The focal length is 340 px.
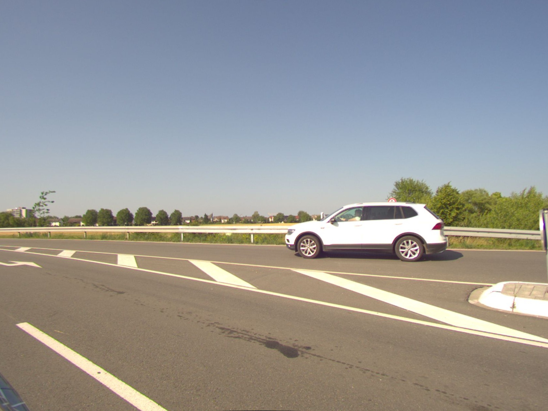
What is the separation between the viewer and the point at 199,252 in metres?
12.5

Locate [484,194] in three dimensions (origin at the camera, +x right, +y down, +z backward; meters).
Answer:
(48.66, -2.55, -80.87)

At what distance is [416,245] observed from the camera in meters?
9.37

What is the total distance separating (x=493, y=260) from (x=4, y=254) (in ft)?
53.8

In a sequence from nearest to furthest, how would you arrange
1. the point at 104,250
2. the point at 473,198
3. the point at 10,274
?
the point at 10,274, the point at 104,250, the point at 473,198

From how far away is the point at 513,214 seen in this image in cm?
2467

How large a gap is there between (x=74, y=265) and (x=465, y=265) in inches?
415

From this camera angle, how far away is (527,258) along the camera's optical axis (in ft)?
30.7

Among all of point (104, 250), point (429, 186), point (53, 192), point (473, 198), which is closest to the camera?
point (104, 250)

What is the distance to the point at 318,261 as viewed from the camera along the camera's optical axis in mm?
9714

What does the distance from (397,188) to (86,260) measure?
61653 millimetres

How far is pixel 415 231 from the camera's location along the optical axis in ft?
30.4

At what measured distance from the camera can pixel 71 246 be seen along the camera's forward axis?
15960mm

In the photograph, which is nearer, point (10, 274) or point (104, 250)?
point (10, 274)

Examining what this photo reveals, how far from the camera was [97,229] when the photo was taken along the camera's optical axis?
20212 millimetres

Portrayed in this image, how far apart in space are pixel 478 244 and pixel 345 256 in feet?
10.9

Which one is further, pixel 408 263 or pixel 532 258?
pixel 532 258

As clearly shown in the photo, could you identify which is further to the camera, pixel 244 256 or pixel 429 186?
pixel 429 186

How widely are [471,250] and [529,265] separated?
3.92 ft

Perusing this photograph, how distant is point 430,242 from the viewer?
9136mm

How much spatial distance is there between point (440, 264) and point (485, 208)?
83938mm

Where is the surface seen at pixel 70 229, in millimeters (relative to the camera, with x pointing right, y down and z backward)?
(-13091, 1532, -21504)

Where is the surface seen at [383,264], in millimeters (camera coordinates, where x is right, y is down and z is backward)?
(2876, 1497, -9109)
